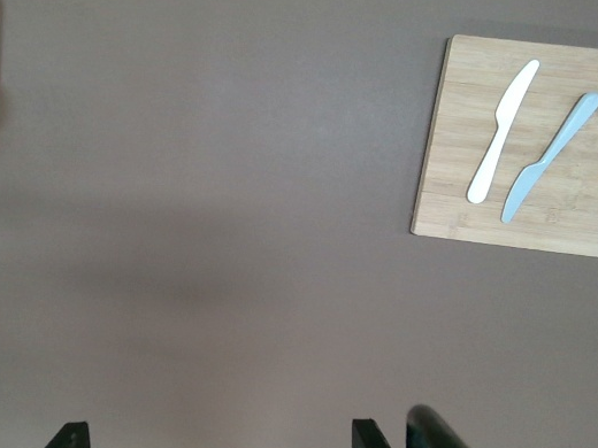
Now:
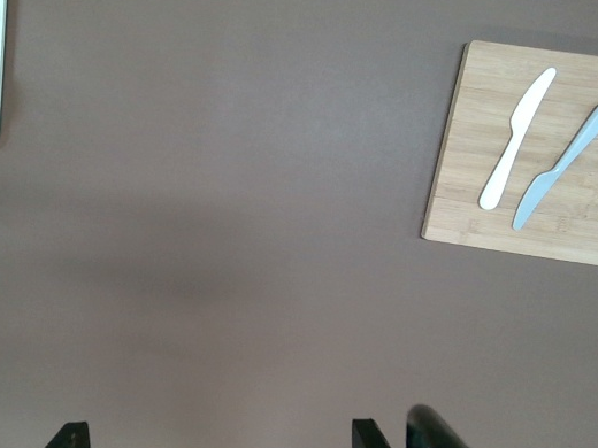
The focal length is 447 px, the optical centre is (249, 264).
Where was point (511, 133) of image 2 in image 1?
[496, 126]
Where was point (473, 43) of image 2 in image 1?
[455, 37]
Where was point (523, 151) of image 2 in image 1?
[510, 143]
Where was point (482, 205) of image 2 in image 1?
[470, 198]
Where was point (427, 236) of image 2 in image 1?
[416, 231]
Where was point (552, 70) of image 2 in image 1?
[535, 62]
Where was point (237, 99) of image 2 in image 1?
[223, 100]
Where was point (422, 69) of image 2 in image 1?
[406, 65]
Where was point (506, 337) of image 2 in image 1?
[499, 330]
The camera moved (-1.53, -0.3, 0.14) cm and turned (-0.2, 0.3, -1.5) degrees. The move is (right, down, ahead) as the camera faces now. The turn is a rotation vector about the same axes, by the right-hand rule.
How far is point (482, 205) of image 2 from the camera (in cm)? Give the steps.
In image 1: (470, 198)
Lens distortion: small
Corrected for the turn = (470, 198) rotated by (0.2, -0.3, 1.5) degrees = (469, 202)
Disparity in x = 469 - 482 = -13 px
Pixels from centre = 469 - 249 = 220 px
Depth = (focal length · move right - pixels from centre · move ahead) / disparity = (447 · (-1.53) - 220 · 0.14) / (-13) = (-683.91 - 30.8) / (-13) = -714.71 / (-13) = 55.0 cm
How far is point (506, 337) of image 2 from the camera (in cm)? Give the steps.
In image 1: (499, 330)
Lens distortion: small
Corrected for the turn = (499, 330) rotated by (0.2, -0.3, 1.5) degrees = (494, 335)
Disparity in x = 494 - 506 = -12 px
Pixels from centre = 494 - 249 = 245 px
Depth = (focal length · move right - pixels from centre · move ahead) / disparity = (447 · (-1.53) - 245 · 0.14) / (-12) = (-683.91 - 34.3) / (-12) = -718.21 / (-12) = 59.9 cm
